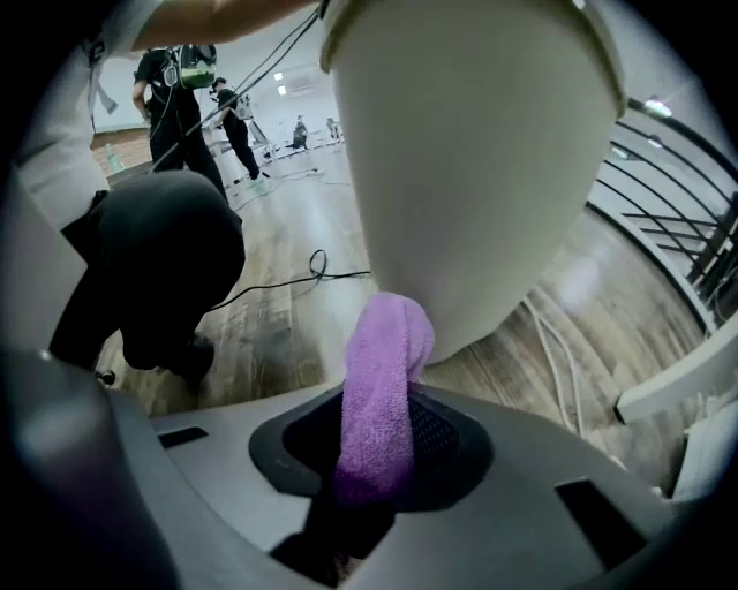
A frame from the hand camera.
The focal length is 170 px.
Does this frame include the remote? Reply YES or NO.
NO
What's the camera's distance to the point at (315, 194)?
99.4 cm
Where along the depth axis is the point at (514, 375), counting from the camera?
23.9 cm
